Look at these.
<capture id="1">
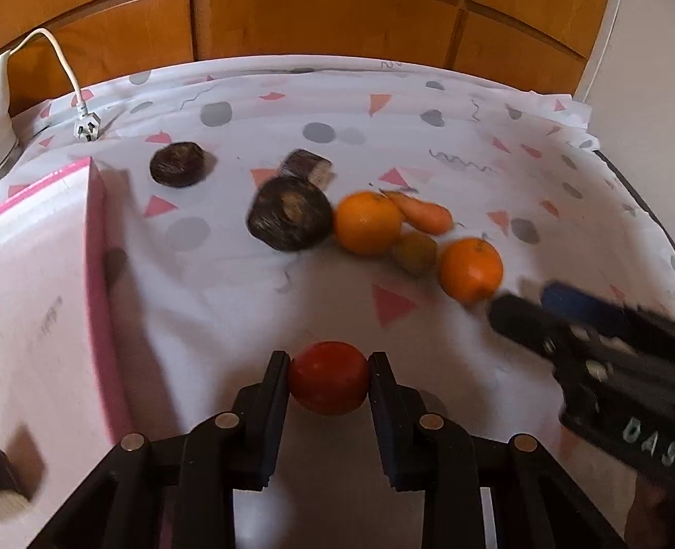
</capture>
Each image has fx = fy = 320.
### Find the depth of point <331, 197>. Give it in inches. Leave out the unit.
8.8

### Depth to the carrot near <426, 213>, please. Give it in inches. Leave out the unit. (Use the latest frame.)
7.8

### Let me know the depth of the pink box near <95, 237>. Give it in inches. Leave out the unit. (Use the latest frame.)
5.6

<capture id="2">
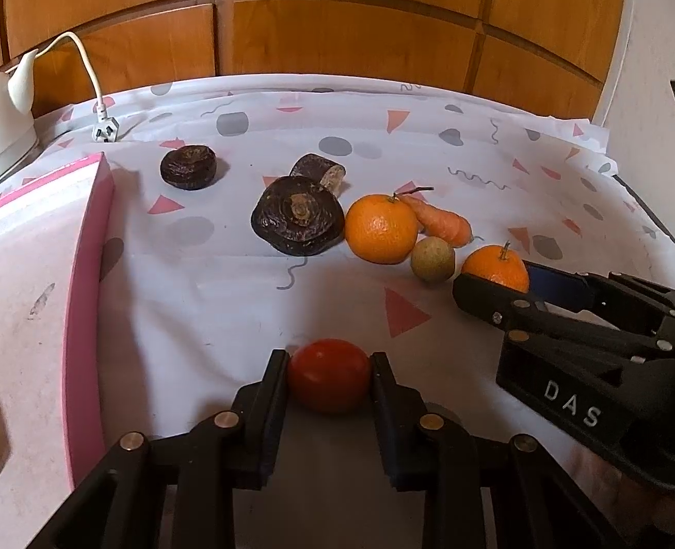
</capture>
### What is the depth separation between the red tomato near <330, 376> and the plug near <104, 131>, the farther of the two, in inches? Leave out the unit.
5.9

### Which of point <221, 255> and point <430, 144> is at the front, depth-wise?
point <221, 255>

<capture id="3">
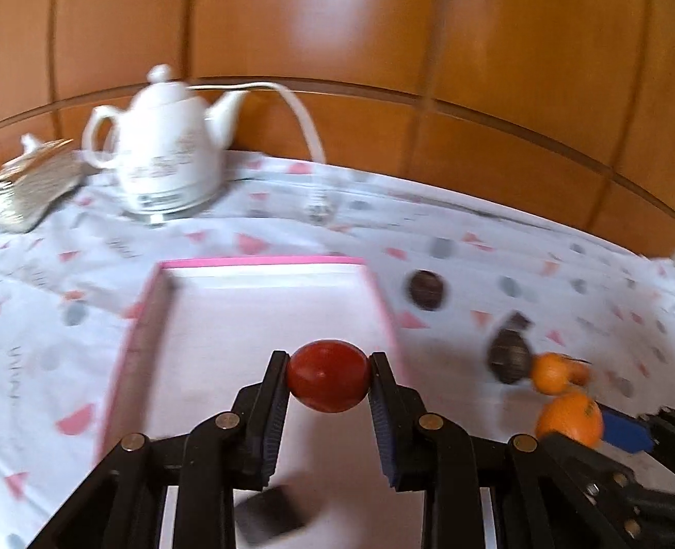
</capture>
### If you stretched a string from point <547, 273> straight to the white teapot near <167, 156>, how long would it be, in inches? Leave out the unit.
19.9

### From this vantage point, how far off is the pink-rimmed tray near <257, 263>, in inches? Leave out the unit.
10.7

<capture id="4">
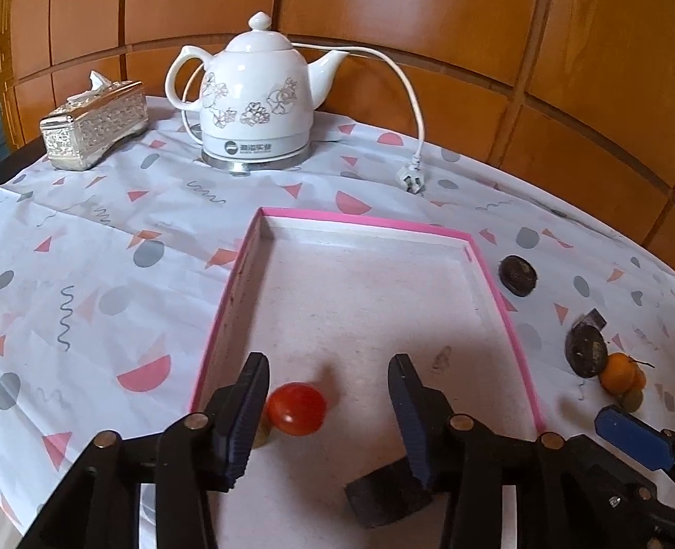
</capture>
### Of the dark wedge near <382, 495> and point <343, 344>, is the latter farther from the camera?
Yes.

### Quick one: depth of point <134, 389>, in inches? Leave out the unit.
6.1

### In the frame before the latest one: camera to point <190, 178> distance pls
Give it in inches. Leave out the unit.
13.7

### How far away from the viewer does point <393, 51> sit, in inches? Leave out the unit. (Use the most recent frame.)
14.9

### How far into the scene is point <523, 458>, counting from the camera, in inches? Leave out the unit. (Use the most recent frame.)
2.5

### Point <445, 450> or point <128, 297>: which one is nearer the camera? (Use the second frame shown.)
point <445, 450>

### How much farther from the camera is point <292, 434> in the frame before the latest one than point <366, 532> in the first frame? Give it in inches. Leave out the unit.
3.3

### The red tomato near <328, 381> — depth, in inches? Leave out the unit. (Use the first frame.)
4.1

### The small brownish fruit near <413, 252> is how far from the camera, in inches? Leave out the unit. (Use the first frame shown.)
6.9

